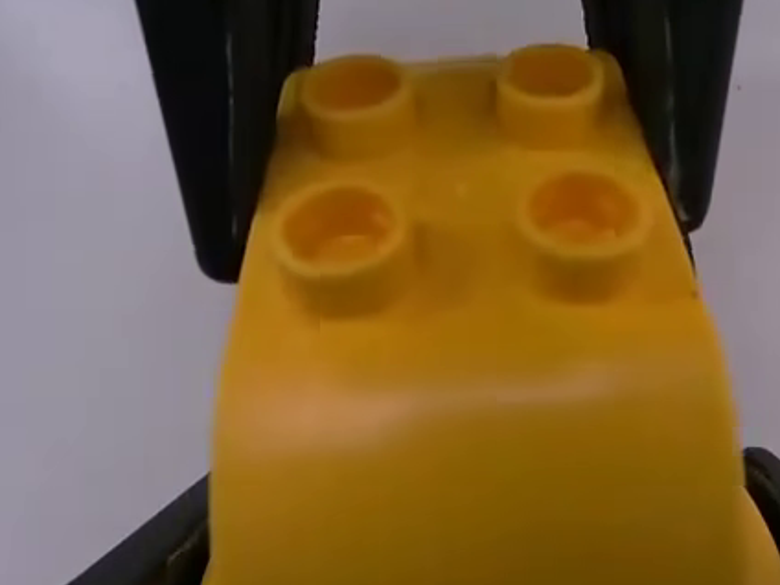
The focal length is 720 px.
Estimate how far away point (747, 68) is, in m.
0.164
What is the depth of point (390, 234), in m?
0.060
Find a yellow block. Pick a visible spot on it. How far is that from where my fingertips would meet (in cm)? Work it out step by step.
Where the fingertips would meet: at (504, 493), depth ≈ 9.5 cm
Yellow block: at (479, 460), depth ≈ 5.3 cm
Forward = object depth - fingertip depth = 5.3 - 9.5 = -4.2 cm
Right of the fingertips ≈ -0.2 cm
Down from the fingertips ≈ -1.8 cm
Distance = √(forward² + right² + down²) = √((-4.2)² + (-0.2)² + (-1.8)²) = 4.6 cm
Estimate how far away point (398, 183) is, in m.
0.067
